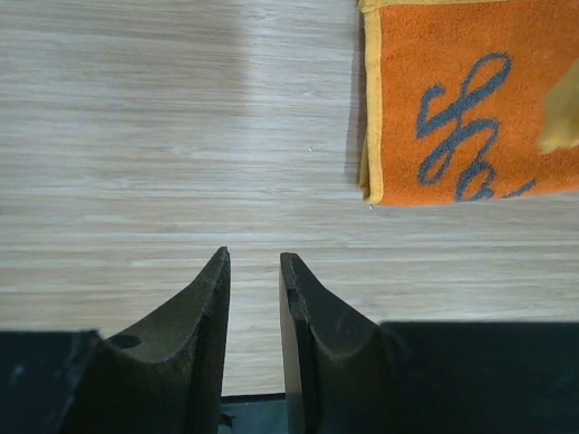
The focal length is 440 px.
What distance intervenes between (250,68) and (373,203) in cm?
10.5

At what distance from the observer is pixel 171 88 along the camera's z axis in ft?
0.665

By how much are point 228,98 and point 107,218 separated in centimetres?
9.1

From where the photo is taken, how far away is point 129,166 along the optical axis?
21.8 cm

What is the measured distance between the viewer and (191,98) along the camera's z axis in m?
0.207

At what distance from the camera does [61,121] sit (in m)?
0.200

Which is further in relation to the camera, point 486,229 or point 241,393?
point 241,393

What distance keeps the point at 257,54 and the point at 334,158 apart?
69 millimetres

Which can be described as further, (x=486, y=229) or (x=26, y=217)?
(x=486, y=229)

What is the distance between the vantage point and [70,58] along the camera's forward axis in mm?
187

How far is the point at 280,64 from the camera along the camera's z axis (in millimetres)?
207

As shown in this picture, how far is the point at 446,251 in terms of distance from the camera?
0.286 meters

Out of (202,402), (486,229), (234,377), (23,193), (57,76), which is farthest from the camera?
(234,377)

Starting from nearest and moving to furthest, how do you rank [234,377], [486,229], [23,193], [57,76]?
1. [57,76]
2. [23,193]
3. [486,229]
4. [234,377]

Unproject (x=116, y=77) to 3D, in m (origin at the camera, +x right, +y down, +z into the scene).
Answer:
(-0.080, -0.064, 0.195)

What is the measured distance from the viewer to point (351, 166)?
24.2cm

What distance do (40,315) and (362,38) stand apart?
23.6 centimetres

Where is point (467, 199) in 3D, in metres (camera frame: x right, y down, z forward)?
(0.102, -0.010, 0.256)

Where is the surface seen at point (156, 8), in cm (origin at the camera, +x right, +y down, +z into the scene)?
(-5.8, -9.1, 18.4)

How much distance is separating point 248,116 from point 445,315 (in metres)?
0.203

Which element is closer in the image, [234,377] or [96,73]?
[96,73]

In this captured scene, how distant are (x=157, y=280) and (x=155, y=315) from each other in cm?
17.3

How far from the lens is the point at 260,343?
29.6 centimetres
